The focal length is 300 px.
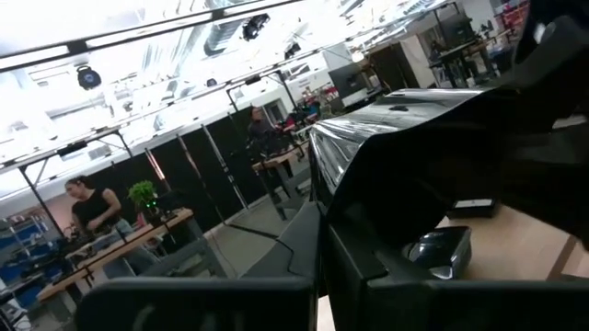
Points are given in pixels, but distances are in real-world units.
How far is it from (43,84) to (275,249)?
193.12 inches

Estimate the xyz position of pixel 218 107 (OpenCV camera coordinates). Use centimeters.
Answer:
(-123.0, -96.7, 469.3)

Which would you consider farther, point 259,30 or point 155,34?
point 259,30

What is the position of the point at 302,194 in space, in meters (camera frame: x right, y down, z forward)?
(0.072, 0.331, 3.800)

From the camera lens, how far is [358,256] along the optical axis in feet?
0.223

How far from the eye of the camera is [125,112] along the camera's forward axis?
432.1 centimetres

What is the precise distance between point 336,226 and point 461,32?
15.693 ft

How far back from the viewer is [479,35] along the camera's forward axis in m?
3.882

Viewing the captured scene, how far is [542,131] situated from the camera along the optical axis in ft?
0.463

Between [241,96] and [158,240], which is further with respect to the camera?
[241,96]

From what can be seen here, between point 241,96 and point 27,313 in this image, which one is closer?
point 27,313

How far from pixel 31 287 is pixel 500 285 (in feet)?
12.696

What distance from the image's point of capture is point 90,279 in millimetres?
2643

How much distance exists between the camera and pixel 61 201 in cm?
307.8

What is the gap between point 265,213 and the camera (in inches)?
182.81

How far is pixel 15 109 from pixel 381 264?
16.277ft

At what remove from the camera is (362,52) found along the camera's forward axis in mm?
4816

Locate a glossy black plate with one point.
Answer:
[378,116]
